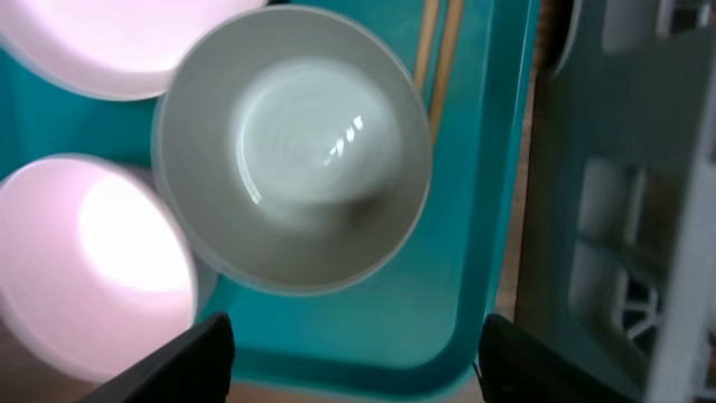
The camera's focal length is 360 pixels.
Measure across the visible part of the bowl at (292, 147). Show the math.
Real size ≈ 12.0 cm
Edges: (218, 26), (369, 273)
Size in pixels = √((369 − 218)² + (273 − 26)²) = 289 px
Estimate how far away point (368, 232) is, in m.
0.18
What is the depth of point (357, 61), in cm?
16.1
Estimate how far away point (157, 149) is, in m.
0.17
